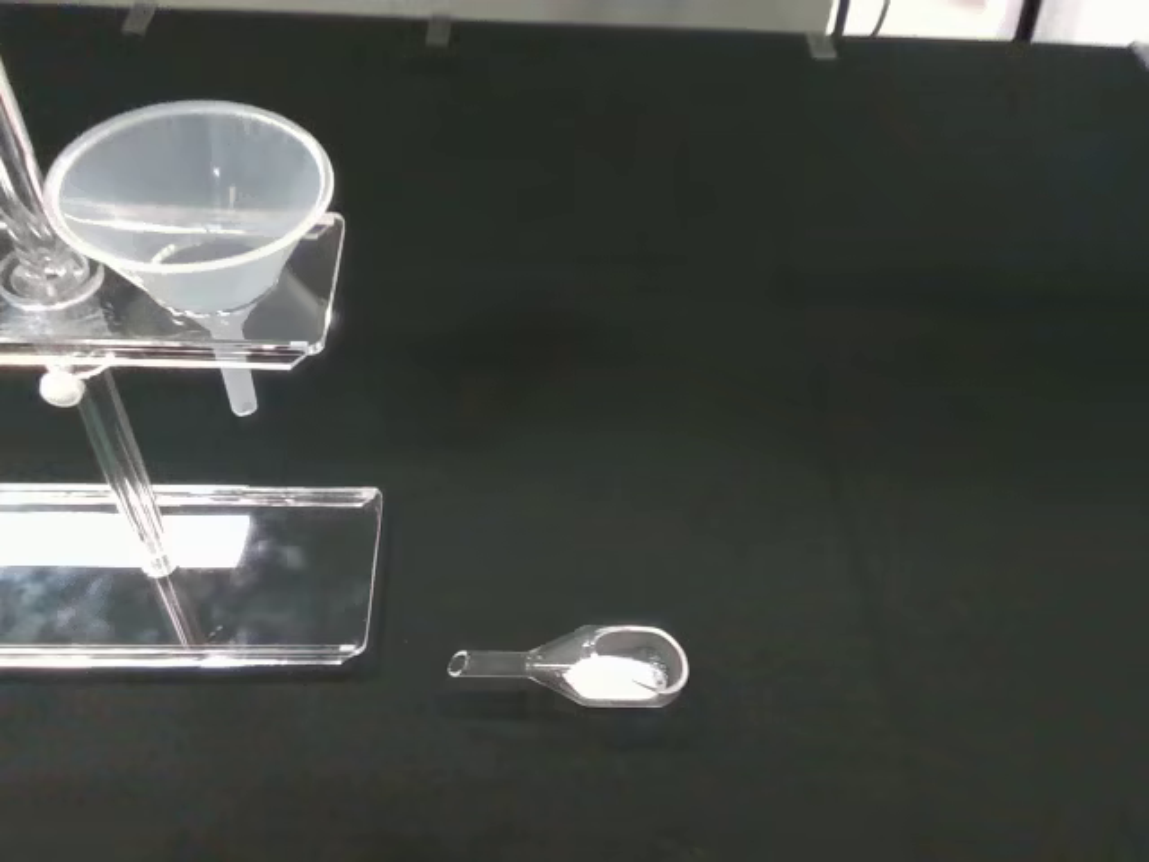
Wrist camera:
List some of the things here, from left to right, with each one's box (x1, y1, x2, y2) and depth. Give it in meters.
clear acrylic funnel stand: [0, 65, 382, 670], 0.524 m
translucent plastic funnel: [45, 101, 334, 314], 0.396 m
clear glass scoop: [447, 625, 689, 708], 0.496 m

